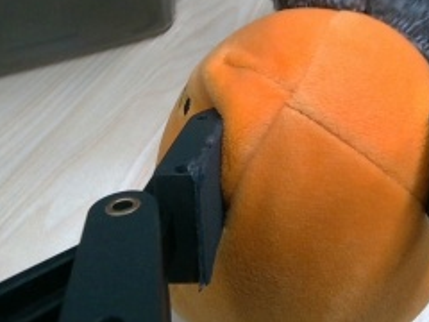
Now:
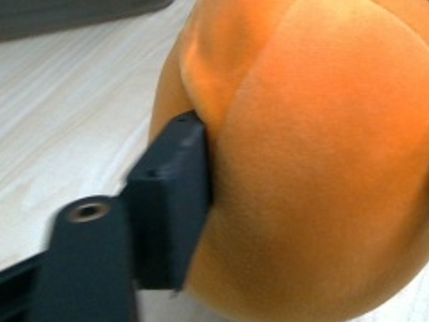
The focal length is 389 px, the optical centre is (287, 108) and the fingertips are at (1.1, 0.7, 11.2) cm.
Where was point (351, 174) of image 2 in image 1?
[350, 171]
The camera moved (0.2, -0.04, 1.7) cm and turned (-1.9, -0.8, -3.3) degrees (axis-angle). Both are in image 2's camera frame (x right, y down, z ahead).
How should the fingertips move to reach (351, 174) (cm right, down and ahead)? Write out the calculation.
Match in image 1: (350, 171)
Lens distortion: small
Without the rotation = (350, 171) rotated by (1.9, 0.8, 3.3) degrees = (352, 162)
Parallax in y = 162 − 174 = -12 px
Pixels from centre = 162 − 108 = 54 px
Depth = (focal length × move down − pixels from centre × move ahead) ÷ parallax = (389 × (-0.04) − 54 × 1.7) ÷ (-12) = (-15.56 − 91.8) ÷ (-12) = -107.36 ÷ (-12) = 8.9 cm
Right of the camera = (x − centre x) × depth ÷ focal length = (351 − 287) × 8.9 ÷ 389 = 1.5 cm
Down from the camera = (y − centre y) × depth ÷ focal length = (174 − 108) × 8.9 ÷ 389 = 1.5 cm
From the fingertips = (right, down, depth) − fingertips = (1.5, 1.5, 8.9) − (1.1, 0.7, 11.2) = (0.4, 0.8, -2.3) cm
Is that point where the fingertips would close? yes
